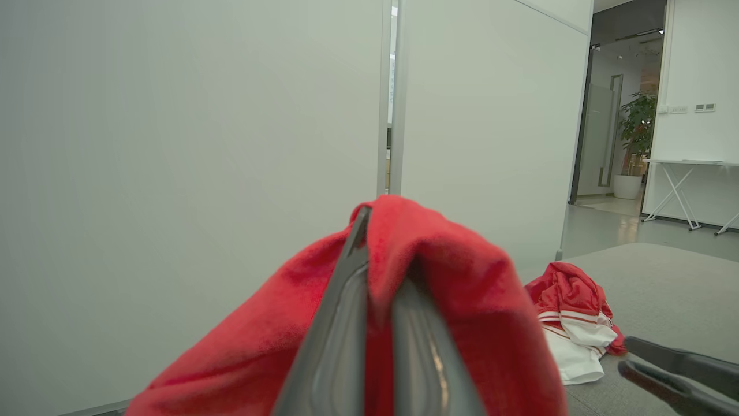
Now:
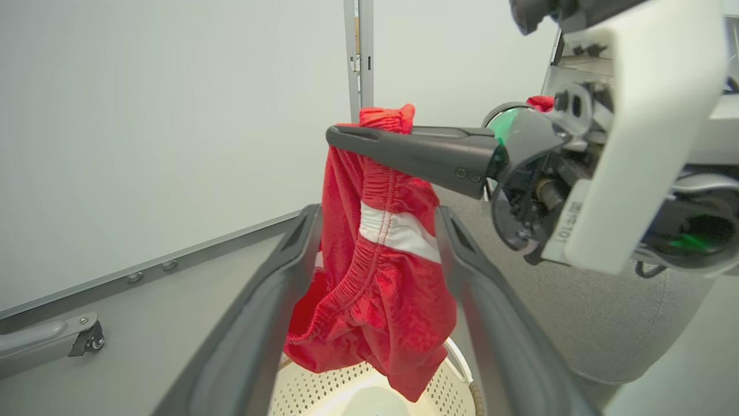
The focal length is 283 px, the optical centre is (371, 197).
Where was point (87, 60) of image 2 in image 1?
[155, 197]
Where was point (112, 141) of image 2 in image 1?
[152, 265]
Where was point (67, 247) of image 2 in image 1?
[72, 363]
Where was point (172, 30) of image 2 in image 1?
[232, 179]
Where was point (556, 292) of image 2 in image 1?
out of view
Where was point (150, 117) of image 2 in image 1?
[192, 247]
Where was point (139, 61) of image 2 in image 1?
[198, 200]
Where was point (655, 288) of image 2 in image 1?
out of view
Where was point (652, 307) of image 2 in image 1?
out of view
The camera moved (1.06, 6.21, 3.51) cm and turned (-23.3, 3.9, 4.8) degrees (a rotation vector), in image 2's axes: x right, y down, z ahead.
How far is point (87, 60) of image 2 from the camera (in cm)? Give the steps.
Match in image 1: (155, 197)
Lens distortion: too large to triangulate
Depth ≈ 48.7 cm
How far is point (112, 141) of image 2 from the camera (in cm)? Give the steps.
Match in image 1: (152, 265)
Lens distortion: too large to triangulate
Depth ≈ 56.0 cm
